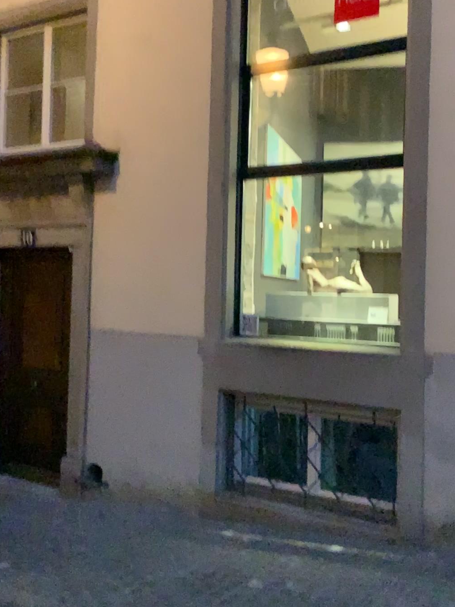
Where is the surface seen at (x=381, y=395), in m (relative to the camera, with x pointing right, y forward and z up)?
(1.07, 4.95, -0.63)

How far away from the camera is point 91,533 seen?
16.6ft

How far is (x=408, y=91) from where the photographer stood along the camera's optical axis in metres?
4.75

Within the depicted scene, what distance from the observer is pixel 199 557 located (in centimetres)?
452

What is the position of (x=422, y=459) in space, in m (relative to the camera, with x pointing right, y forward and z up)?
(1.29, 4.77, -1.03)

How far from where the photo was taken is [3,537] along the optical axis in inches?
199

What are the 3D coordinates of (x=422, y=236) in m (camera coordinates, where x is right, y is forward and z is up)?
(1.31, 4.75, 0.45)

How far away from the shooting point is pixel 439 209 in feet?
15.4

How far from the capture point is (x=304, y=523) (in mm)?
5063

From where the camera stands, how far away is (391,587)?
3.95m

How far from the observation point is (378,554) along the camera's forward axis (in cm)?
446

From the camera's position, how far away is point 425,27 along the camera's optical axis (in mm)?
4644
